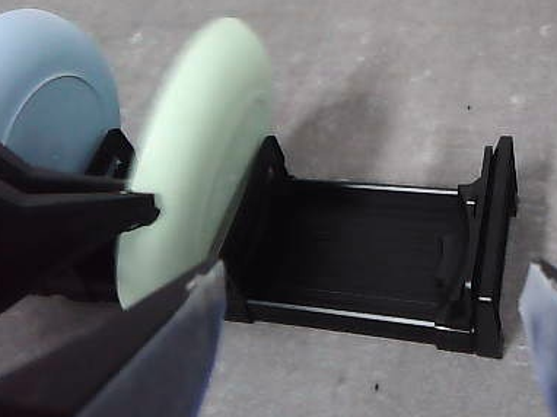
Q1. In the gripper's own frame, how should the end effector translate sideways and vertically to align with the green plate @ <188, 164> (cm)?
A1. 9.3 cm to the left / 5.4 cm down.

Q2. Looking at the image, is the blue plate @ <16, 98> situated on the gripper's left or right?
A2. Left.

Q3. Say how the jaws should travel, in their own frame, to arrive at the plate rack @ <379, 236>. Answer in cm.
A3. 0.3 cm to the right / 16.2 cm down / 30.7 cm forward.

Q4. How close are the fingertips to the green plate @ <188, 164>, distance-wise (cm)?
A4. Around 21.6 cm.

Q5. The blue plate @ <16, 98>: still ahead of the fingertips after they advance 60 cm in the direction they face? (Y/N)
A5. N.

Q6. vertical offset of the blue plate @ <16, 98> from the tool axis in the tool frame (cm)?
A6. 4.2 cm down.

